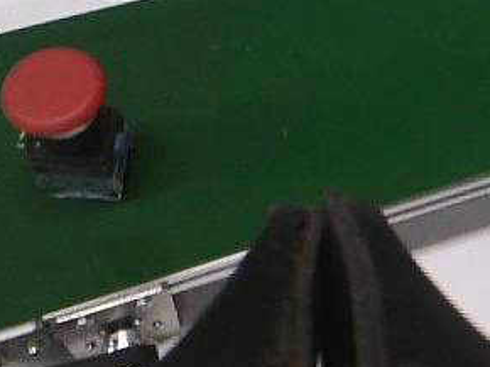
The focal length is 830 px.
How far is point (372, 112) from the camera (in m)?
0.39
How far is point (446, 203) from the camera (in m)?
0.39
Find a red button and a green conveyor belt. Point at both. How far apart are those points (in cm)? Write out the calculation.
Red button: at (54, 88), depth ≈ 31.7 cm
Green conveyor belt: at (389, 70), depth ≈ 40.5 cm
Offset across the image ≈ 13.6 cm
Depth offset = 40.5 − 31.7 = 8.8 cm
Distance = √(offset across the image² + depth offset²) = √(13.6² + 8.8²) = 16.2 cm
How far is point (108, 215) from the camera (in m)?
0.36
